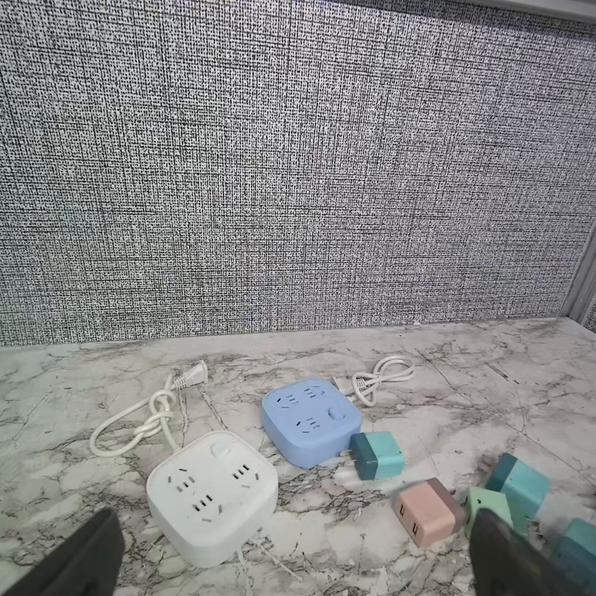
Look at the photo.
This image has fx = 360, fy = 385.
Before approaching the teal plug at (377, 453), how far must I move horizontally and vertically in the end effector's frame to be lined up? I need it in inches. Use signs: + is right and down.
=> (+3.5, +7.2)
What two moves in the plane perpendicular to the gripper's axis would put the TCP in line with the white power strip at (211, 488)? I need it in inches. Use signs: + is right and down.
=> (-2.7, +6.7)
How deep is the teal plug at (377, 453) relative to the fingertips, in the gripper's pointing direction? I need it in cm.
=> 20.6
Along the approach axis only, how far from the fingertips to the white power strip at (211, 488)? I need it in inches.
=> 6.2
